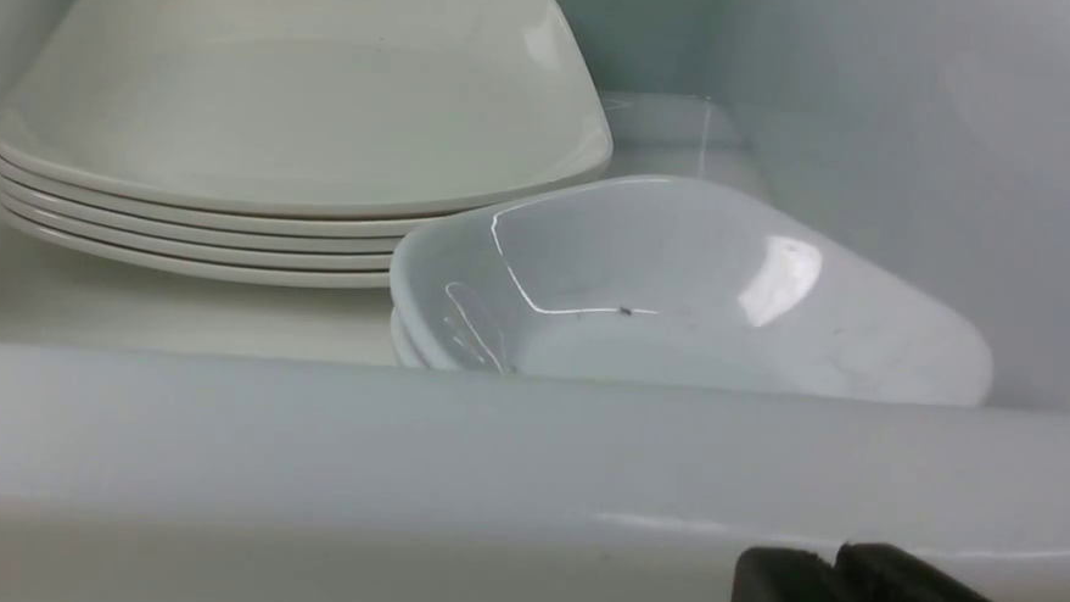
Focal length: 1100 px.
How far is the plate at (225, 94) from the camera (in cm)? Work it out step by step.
Real span ≈ 23.8 cm
Edge pixels: (20, 83), (600, 106)
Span in the image = √((600 - 20)² + (106 - 83)²) = 580 px
Distance = focal length · real span / span in the image = 1100 · 23.8 / 580 = 45.1 cm
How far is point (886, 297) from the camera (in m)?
0.261
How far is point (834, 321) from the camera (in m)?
0.266
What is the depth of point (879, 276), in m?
0.268
